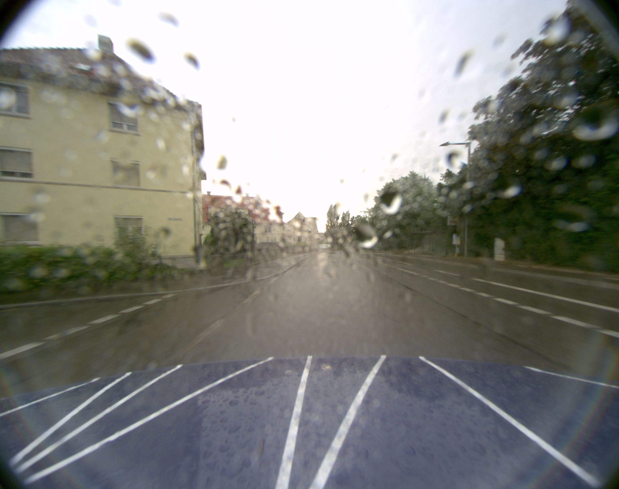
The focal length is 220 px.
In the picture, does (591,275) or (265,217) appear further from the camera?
(265,217)

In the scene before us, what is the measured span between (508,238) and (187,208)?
18.4 metres

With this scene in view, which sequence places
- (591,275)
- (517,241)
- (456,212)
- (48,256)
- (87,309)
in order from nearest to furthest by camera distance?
(87,309), (48,256), (591,275), (517,241), (456,212)

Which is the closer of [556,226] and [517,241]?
[556,226]

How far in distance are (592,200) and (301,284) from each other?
11330mm

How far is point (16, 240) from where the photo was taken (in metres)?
9.54

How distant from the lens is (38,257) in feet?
24.0

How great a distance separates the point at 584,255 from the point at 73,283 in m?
18.7

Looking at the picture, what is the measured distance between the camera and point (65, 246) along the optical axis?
10.1 meters

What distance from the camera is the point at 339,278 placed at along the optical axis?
1042cm

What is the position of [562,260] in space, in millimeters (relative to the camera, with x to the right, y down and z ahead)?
(10298, 568, 8904)

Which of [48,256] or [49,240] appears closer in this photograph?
[48,256]

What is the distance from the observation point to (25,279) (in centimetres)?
723

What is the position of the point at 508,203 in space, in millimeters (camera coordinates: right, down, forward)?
(10338, -2265, 11391)

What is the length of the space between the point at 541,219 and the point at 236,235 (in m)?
18.4

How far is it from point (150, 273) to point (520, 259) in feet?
58.7

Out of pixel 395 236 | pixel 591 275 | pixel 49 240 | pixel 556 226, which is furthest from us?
pixel 395 236

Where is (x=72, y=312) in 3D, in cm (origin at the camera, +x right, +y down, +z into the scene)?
(-645, 178, 588)

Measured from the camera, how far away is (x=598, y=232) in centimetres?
779

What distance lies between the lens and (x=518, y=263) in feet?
37.7

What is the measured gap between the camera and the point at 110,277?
844 centimetres

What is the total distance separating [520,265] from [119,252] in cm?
1897

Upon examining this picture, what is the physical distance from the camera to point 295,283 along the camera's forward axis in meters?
9.27
